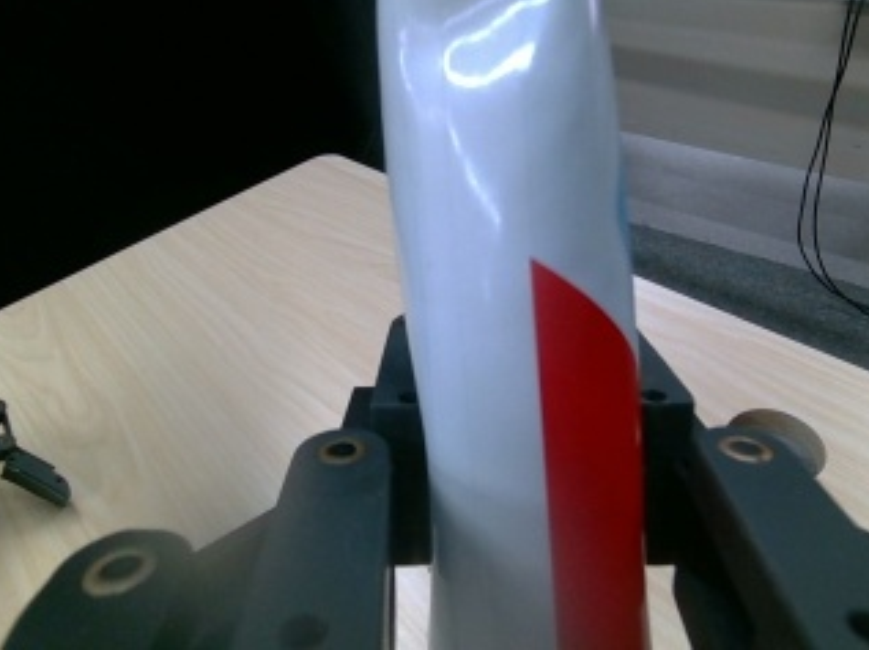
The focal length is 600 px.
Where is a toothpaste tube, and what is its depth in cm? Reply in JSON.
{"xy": [500, 124], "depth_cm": 6.7}
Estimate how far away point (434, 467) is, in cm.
7.7
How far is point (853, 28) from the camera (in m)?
1.08
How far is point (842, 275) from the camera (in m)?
1.38
